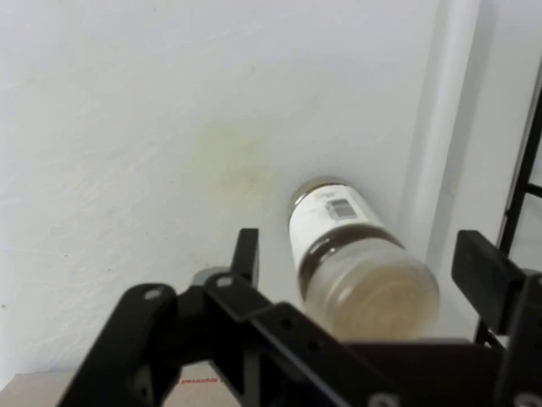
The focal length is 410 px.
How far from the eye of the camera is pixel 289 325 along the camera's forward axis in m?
0.092

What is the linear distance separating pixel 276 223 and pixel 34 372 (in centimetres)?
18.8

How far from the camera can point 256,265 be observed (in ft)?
0.456

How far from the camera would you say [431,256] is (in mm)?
290

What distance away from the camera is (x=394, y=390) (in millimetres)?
72

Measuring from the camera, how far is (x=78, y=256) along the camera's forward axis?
25.3cm

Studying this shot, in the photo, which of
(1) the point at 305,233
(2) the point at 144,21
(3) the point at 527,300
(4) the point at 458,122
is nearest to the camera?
(3) the point at 527,300

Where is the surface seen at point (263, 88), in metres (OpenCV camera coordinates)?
(-0.004, -0.062, 0.225)

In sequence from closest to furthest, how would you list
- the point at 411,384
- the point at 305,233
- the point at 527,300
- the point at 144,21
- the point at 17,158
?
the point at 411,384 → the point at 527,300 → the point at 305,233 → the point at 144,21 → the point at 17,158

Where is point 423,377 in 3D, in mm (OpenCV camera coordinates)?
(32, 36, 85)

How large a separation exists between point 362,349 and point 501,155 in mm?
230

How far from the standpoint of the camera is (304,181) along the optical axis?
23.8 centimetres

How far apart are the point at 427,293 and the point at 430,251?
16.5 cm

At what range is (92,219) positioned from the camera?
0.247m

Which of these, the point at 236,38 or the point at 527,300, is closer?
the point at 527,300

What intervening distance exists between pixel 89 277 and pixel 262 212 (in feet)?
0.375

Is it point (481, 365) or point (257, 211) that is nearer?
point (481, 365)

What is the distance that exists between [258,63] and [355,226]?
0.357 ft

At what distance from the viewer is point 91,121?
0.232 meters

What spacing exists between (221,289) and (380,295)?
5.1cm

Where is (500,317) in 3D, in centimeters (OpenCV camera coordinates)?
(7.2, 3.6, 12.8)

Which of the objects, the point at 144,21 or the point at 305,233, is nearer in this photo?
the point at 305,233

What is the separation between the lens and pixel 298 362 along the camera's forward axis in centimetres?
8.1
